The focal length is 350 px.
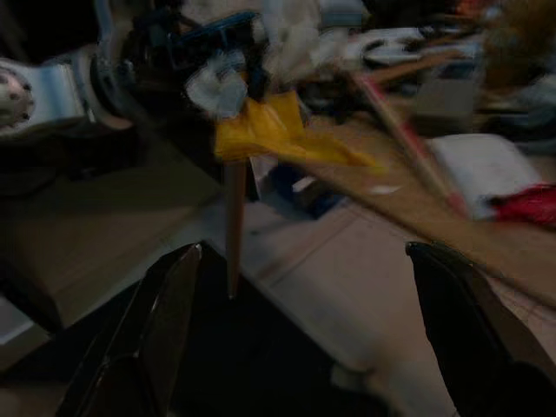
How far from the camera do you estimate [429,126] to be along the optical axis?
32.3cm

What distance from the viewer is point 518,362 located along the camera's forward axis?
6.1cm

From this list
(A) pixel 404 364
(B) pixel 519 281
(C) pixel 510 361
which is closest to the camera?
(C) pixel 510 361

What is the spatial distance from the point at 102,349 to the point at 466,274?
7.6cm

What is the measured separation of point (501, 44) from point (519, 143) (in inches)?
5.01

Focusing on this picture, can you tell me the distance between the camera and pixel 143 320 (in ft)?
0.233

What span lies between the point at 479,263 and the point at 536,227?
0.163 ft

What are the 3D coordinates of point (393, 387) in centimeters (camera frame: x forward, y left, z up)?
(84.3, -27.5, -43.9)

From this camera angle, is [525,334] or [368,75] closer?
[525,334]

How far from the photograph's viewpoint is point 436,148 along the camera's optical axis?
0.307 meters

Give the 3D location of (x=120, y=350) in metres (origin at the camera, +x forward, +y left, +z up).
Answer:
(0.064, 0.029, -0.027)

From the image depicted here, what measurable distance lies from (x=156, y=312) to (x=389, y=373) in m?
0.937

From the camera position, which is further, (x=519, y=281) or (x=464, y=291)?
(x=519, y=281)

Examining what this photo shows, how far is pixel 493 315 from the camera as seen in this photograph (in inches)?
2.73

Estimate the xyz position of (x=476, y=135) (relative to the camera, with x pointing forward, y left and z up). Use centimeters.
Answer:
(30.6, -17.2, 6.0)

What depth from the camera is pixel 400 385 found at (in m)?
0.845

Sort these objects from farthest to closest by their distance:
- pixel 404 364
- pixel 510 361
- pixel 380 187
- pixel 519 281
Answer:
pixel 404 364 > pixel 380 187 > pixel 519 281 > pixel 510 361

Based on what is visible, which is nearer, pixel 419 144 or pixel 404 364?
pixel 419 144

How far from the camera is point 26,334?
1011mm

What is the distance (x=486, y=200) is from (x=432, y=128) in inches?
3.62

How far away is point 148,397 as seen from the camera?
0.068 metres

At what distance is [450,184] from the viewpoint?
0.934ft

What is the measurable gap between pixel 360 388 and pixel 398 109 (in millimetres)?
747
